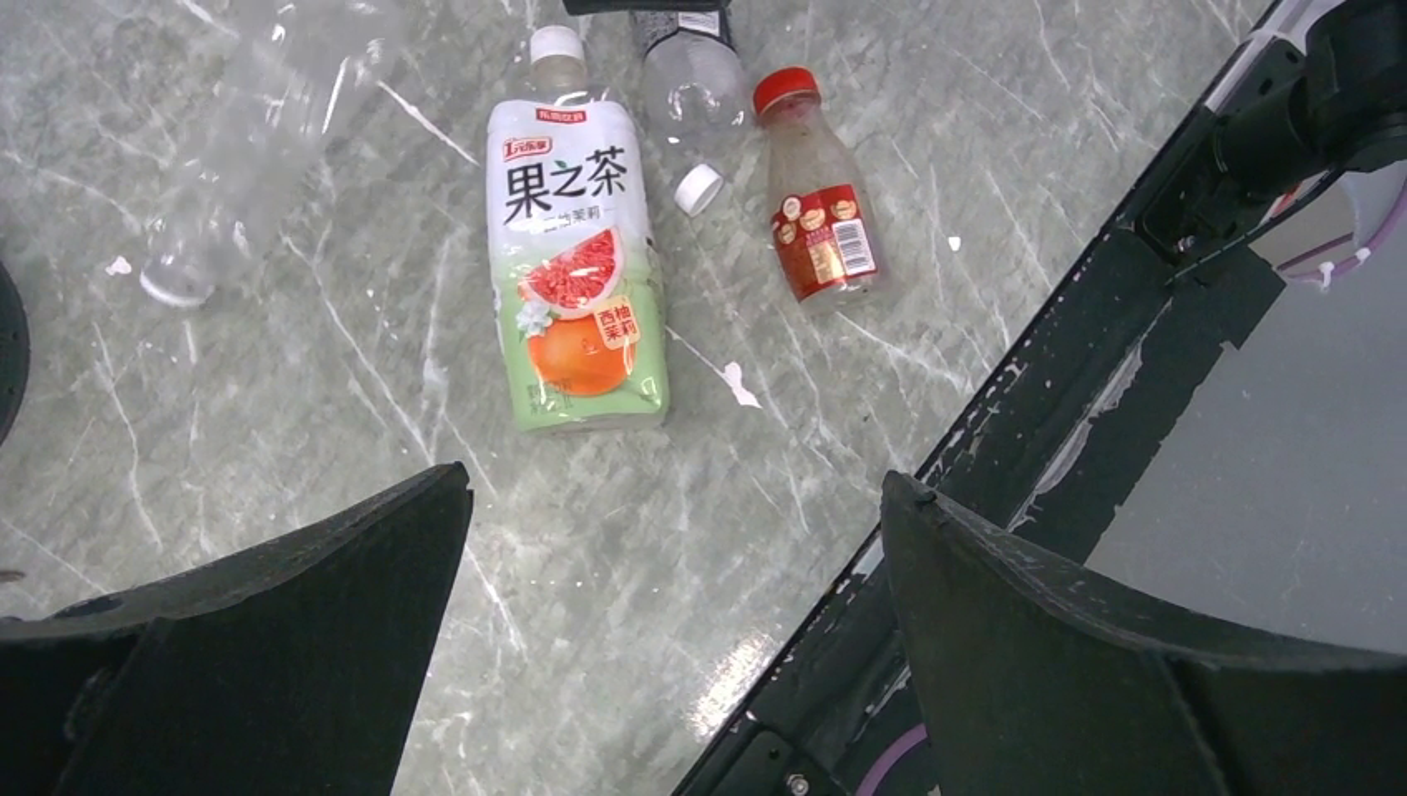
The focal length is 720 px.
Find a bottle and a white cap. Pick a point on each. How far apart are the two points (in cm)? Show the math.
Bottle: at (573, 272), depth ≈ 35.9 cm
White cap: at (701, 183), depth ≈ 42.6 cm
Gap in the image plane ≈ 9.2 cm
Depth gap = 42.6 − 35.9 = 6.7 cm
Straight-line distance = √(gap in the image plane² + depth gap²) = √(9.2² + 6.7²) = 11.4 cm
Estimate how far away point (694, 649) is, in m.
0.418
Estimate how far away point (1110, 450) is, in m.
0.466
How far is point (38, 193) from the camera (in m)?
0.399
